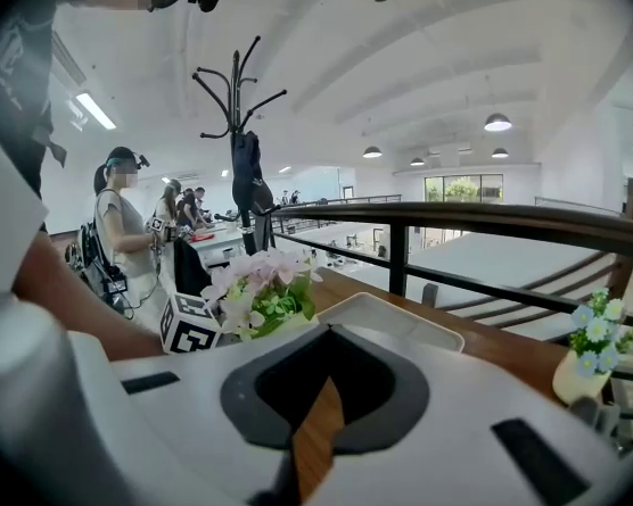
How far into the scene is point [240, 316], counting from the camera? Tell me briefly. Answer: Somewhere near 0.228m.
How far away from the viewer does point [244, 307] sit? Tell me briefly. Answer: Roughly 0.231m from the viewpoint.
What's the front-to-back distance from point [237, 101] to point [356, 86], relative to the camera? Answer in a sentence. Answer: The gap is 2.192m.
